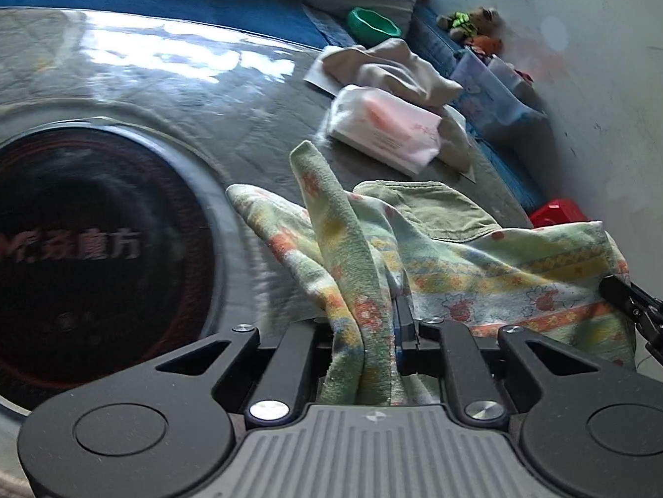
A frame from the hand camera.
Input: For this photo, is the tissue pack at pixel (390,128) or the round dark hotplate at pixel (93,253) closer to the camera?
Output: the round dark hotplate
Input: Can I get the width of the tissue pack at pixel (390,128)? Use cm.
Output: 8.0 cm
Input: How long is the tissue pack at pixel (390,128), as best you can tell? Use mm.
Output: 149 mm
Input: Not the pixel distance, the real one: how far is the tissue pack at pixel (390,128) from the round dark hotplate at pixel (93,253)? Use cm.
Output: 34.1 cm
